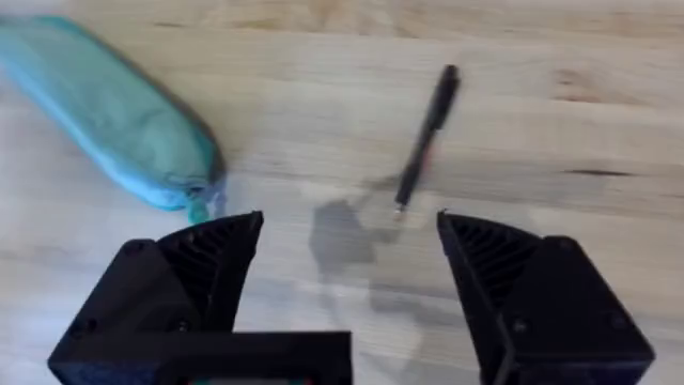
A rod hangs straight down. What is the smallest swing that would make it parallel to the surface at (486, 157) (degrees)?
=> Approx. 90 degrees
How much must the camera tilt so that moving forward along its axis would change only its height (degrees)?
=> Approx. 7 degrees
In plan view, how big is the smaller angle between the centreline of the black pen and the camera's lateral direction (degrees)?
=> Approx. 69 degrees
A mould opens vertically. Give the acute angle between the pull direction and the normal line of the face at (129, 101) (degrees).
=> Approx. 58 degrees
